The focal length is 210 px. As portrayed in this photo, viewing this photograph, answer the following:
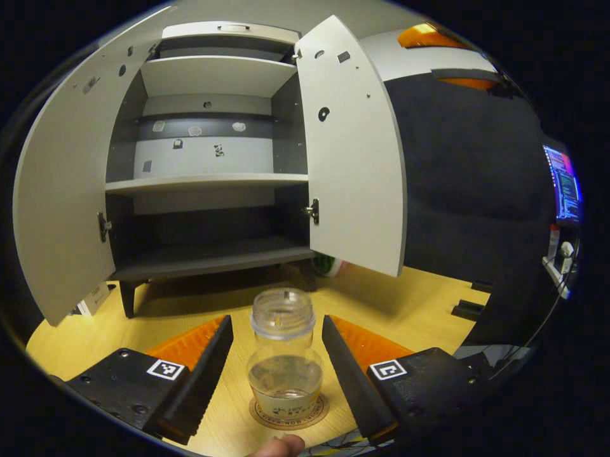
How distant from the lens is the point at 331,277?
0.611m

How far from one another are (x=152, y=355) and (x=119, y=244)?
0.427 meters

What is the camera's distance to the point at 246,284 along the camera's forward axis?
56.8 centimetres

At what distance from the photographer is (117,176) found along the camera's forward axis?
0.316 m

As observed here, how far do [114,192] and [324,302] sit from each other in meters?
0.562

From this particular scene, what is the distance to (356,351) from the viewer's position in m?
0.096

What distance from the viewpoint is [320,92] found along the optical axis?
0.369 meters

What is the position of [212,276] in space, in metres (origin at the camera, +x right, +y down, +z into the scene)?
(-0.299, 0.180, 0.598)

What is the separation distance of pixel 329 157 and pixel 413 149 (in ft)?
2.541

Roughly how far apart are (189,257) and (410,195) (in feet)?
3.157

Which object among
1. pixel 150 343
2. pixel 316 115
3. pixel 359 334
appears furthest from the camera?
pixel 316 115

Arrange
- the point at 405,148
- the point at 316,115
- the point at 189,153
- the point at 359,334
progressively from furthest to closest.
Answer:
the point at 405,148, the point at 189,153, the point at 316,115, the point at 359,334

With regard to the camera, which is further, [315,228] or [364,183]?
[315,228]

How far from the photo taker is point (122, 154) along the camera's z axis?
32.4cm

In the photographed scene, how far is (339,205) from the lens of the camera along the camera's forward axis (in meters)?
0.383

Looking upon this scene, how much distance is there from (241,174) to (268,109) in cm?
47.9

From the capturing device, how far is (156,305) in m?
0.378

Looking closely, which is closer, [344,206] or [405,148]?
[344,206]

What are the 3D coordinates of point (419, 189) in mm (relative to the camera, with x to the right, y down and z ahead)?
(588, -222, 898)

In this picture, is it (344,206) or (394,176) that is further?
(344,206)

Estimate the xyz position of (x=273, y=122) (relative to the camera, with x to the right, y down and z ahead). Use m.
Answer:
(-0.100, -0.434, 0.635)

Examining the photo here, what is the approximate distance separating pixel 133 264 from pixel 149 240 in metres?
0.198

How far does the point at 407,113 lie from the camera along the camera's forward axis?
0.864m
